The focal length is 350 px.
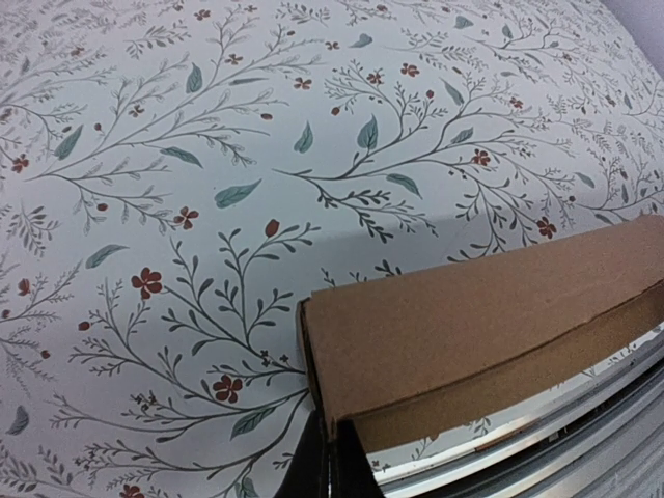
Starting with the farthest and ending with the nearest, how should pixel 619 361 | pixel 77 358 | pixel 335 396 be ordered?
pixel 619 361, pixel 77 358, pixel 335 396

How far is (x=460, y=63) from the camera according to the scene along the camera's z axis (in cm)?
28.1

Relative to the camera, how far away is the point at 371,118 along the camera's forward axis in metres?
0.245

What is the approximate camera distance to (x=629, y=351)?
0.210m

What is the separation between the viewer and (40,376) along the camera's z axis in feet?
0.527

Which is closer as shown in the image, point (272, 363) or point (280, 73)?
point (272, 363)

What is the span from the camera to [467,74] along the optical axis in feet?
0.912

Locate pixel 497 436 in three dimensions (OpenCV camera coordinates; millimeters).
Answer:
(109, 125, 188)

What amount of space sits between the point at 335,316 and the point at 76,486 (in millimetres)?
205

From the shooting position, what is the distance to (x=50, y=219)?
19.3cm

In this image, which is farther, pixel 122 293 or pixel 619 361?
pixel 619 361

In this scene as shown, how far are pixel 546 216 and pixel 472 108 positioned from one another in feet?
0.349

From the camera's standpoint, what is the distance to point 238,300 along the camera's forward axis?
0.194 metres

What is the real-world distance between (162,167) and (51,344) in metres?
0.138

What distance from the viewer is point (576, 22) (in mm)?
369

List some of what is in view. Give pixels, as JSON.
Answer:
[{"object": "paper box", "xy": [467, 311]}]

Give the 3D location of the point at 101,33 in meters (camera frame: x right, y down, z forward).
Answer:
(-0.222, -0.205, 0.254)

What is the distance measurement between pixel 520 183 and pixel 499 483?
8.58 inches
